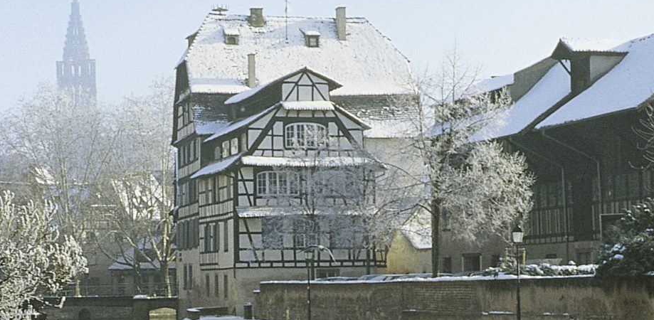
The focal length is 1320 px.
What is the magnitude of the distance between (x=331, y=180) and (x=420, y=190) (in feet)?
24.8

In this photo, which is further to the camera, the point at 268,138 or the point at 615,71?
the point at 268,138

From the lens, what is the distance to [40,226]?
83.6 ft

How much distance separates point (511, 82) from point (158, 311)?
26018 mm

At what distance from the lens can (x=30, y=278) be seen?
750 inches

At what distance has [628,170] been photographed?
46.9 metres

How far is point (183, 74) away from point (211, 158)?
7222 mm

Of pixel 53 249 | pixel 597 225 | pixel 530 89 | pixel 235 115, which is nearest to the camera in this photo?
pixel 53 249

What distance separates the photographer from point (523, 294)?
39.0 m

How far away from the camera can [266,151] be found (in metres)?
66.9

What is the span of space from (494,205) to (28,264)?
1168 inches

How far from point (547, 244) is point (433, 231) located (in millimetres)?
4992

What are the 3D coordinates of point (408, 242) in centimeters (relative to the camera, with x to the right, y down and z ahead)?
(401, 406, 6515)

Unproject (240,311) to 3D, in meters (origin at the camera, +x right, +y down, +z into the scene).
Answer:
(-4.35, 7.64, 66.26)

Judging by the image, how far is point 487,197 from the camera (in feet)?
170

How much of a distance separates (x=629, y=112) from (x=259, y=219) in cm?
2609

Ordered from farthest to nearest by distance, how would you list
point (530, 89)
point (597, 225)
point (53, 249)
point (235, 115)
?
point (235, 115), point (530, 89), point (597, 225), point (53, 249)

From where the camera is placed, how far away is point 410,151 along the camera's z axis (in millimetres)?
54235

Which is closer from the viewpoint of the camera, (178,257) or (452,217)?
(452,217)

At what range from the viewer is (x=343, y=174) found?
61.6 m

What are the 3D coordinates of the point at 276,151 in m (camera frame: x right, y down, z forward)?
(-2.57, -0.45, 67.01)

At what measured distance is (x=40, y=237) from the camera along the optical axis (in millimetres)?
26159
